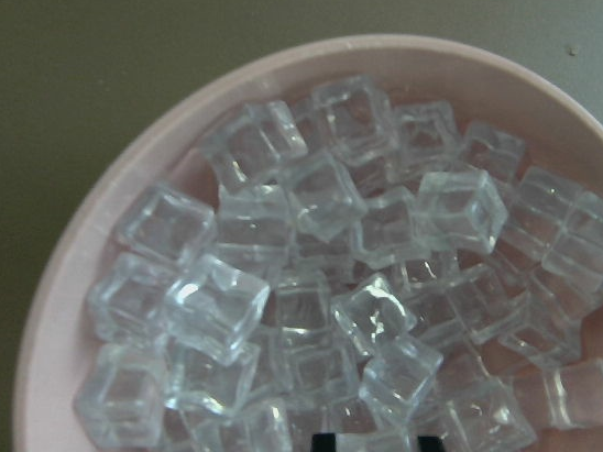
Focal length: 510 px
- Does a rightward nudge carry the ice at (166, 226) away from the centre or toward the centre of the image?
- toward the centre
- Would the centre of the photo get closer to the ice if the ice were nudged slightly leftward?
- no
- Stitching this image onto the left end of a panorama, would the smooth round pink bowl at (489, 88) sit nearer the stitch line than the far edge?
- yes
